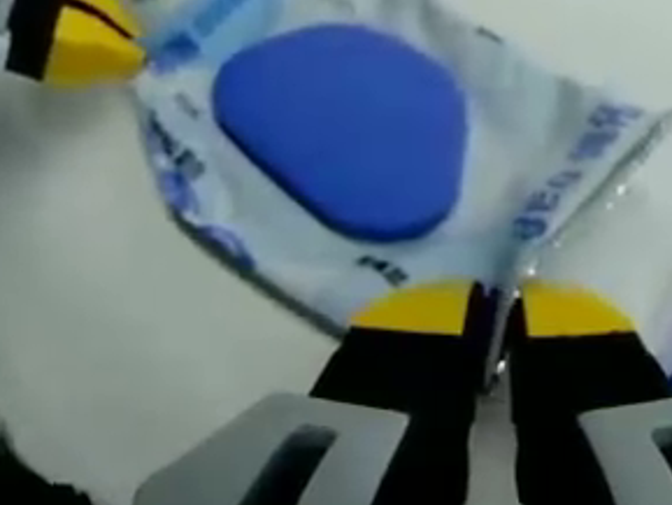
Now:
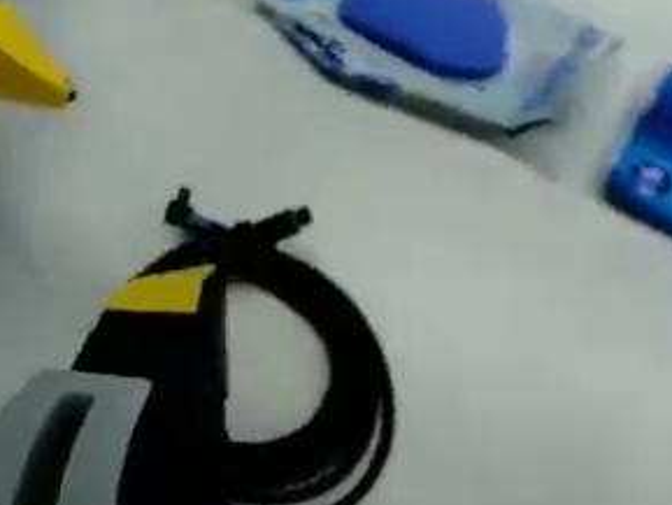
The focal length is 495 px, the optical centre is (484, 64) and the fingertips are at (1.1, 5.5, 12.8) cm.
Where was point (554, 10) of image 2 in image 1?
[551, 77]
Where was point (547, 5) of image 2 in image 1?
[540, 69]
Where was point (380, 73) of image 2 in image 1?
[235, 229]
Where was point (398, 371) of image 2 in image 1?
out of view
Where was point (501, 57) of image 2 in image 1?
[451, 188]
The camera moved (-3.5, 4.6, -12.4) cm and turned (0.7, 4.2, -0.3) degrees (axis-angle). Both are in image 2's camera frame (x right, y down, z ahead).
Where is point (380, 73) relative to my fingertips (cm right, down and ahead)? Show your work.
Same point in image 1: (235, 229)
Lens distortion: too large to triangulate
Estimated depth ≈ 25.1 cm
Right of the camera = (x - centre x) * depth / focal length = (380 - 484) * 25.1 / 495 = -5.3 cm
Down from the camera = (y - centre y) * depth / focal length = (73 - 64) * 25.1 / 495 = 0.5 cm
Offset = (right, down, depth) - fingertips = (-5.3, 0.5, 25.1) - (1.1, 5.5, 12.8) = (-6.4, -5.0, 12.3) cm
Would the fingertips close on that exact spot? no
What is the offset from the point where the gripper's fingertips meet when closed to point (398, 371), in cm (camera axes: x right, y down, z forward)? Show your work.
Same point in image 1: out of view, so can't triangulate
Estimated depth ≈ 14.8 cm
Right of the camera ≈ -3.0 cm
Down from the camera ≈ 10.8 cm
Offset = (right, down, depth) - fingertips = (-3.0, 10.8, 14.8) - (1.1, 5.5, 12.8) = (-4.1, 5.3, 2.0) cm
Would the fingertips close on that exact spot? no
